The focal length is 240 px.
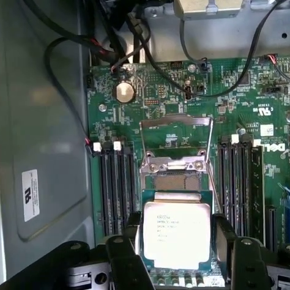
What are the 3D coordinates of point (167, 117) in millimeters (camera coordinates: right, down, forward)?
(18, -23, 196)

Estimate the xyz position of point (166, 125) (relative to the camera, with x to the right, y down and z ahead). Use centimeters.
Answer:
(2.3, -2.0, 25.0)

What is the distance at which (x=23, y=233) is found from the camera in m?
0.14

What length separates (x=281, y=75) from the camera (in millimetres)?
223

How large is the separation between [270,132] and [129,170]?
150 mm

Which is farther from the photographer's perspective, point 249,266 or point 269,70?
point 269,70

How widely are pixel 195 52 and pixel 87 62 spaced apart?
0.377ft

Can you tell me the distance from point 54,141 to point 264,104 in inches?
7.92

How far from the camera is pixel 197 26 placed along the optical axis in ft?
0.84

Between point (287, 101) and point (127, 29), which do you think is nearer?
point (287, 101)

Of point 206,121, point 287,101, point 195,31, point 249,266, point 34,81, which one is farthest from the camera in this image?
point 195,31

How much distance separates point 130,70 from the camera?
25.0 centimetres

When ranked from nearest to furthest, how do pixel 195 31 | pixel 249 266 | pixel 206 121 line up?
pixel 249 266
pixel 206 121
pixel 195 31

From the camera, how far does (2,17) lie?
0.13 meters

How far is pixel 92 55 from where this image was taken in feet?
0.86

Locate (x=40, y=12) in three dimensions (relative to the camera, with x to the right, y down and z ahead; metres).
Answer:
(-0.064, -0.081, 0.150)

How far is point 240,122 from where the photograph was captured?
0.24 metres

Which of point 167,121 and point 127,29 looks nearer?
point 167,121

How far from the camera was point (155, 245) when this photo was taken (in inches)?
5.37

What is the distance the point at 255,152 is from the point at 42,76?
19.4cm

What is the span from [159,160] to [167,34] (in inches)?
5.37

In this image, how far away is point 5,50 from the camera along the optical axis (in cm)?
13.4

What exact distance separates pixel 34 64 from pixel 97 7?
126mm
